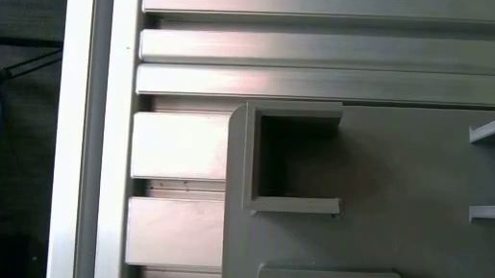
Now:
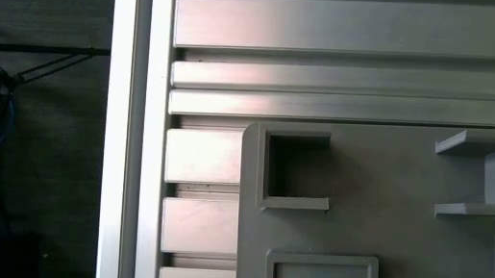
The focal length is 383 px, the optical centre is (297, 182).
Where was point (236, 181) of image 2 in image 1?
[221, 177]
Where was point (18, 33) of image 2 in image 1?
[7, 27]
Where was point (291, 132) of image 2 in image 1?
[288, 111]
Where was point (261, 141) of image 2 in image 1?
[251, 125]
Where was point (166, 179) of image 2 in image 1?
[133, 174]
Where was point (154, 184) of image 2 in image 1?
[117, 179]
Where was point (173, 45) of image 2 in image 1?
[142, 10]
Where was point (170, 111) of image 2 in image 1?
[138, 90]
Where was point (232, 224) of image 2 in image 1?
[214, 231]
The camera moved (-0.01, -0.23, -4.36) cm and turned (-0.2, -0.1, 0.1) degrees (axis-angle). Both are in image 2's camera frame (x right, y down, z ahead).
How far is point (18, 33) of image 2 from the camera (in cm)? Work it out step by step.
In image 1: (7, 27)
Lens distortion: too large to triangulate
Depth ≈ 113.3 cm
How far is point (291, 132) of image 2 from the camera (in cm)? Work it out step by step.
In image 1: (288, 111)
Lens distortion: small
Without the rotation = (288, 111) rotated by (0.2, 0.1, -0.1) degrees = (289, 110)
Parallax in y = 110 - 132 = -22 px
Pixels from centre = 110 - 182 = -72 px
Depth = (focal length · move down - pixels from centre · move ahead) / parallax = (383 · (-0.23) - (-72) · (-4.36)) / (-22) = (-88.09 - 313.92) / (-22) = -402.01 / (-22) = 18.3 cm
